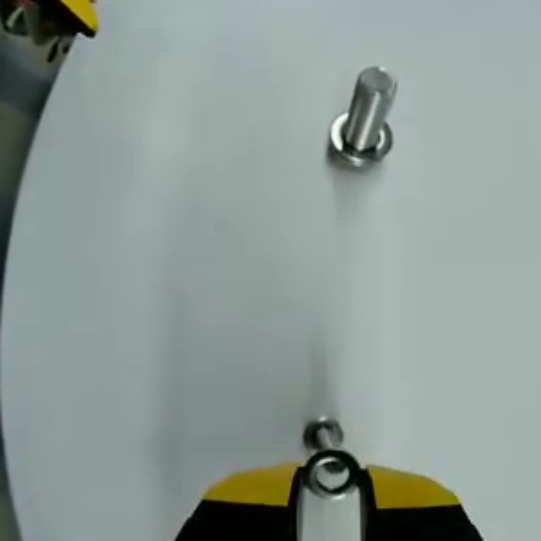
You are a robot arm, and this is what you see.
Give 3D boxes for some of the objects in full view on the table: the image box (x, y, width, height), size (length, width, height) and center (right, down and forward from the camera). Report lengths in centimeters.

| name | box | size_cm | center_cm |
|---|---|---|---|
| silver metal bolt | [329, 67, 67, 99] | [3.4, 2.5, 6.7] | [4.7, -7.5, 18.6] |

